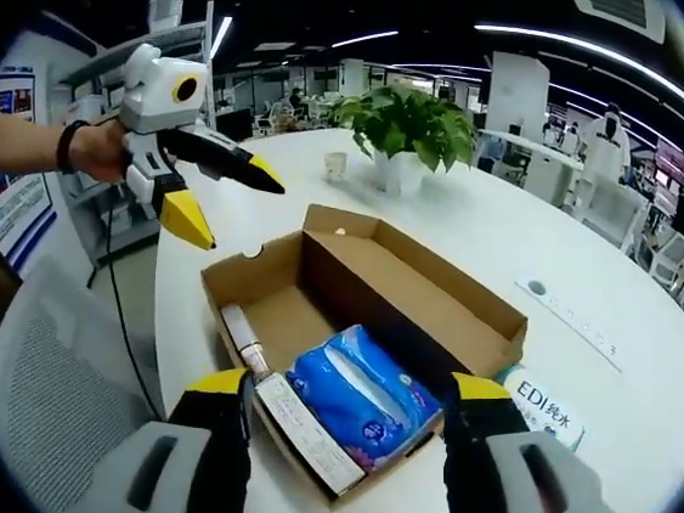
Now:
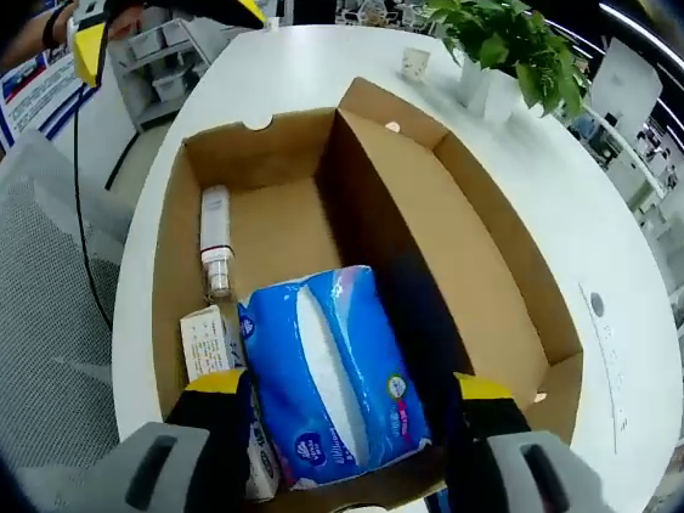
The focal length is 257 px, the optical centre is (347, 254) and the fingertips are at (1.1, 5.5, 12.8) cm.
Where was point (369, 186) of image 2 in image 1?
[342, 277]
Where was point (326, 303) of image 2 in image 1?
[344, 350]
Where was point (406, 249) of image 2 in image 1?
[381, 307]
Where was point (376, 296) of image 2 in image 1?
[371, 339]
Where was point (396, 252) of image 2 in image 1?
[374, 310]
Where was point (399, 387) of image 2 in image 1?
[407, 379]
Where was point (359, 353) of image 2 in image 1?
[376, 369]
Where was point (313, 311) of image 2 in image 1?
[339, 357]
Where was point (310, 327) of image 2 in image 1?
[341, 366]
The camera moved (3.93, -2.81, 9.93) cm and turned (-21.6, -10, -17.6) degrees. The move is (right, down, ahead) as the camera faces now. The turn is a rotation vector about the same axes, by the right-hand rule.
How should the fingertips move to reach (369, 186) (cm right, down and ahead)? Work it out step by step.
Same point in image 1: (342, 277)
Lens distortion: small
Corrected for the turn = (342, 277) rotated by (21.6, 10, 17.6) degrees = (396, 183)
Parallax in x = 396 - 369 = 27 px
Pixels from centre = 396 - 347 = 49 px
Depth = (focal length * move right - pixels from centre * move ahead) / parallax = (257 * 3.93 - 49 * 9.93) / 27 = (1010.01 - 486.57) / 27 = 523.44 / 27 = 19.4 cm
Right of the camera ~ 1.8 cm
Down from the camera ~ -5.3 cm
From the fingertips = (right, down, depth) - fingertips = (1.8, -5.3, 19.4) - (1.1, 5.5, 12.8) = (0.7, -10.8, 6.6) cm
Between the fingers? no
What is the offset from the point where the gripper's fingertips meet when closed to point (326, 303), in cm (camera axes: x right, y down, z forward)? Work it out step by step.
Same point in image 1: (344, 350)
Lens distortion: too large to triangulate
Depth ~ 15.4 cm
Right of the camera = (x - centre x) * depth / focal length = (326 - 347) * 15.4 / 257 = -1.3 cm
Down from the camera = (y - centre y) * depth / focal length = (303 - 254) * 15.4 / 257 = 2.9 cm
From the fingertips = (right, down, depth) - fingertips = (-1.3, 2.9, 15.4) - (1.1, 5.5, 12.8) = (-2.4, -2.6, 2.6) cm
Between the fingers? no
